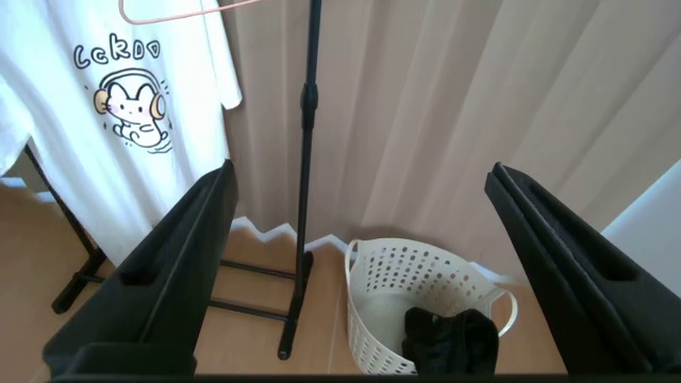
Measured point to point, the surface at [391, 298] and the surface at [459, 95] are seventy-four centimetres apart.
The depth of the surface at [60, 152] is sixty-three centimetres.
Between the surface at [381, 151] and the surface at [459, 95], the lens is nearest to the surface at [459, 95].
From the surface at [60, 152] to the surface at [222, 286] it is seventy-three centimetres.
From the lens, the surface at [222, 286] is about one hundred twenty-two centimetres away.
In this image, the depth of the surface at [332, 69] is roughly eighty-five centimetres.
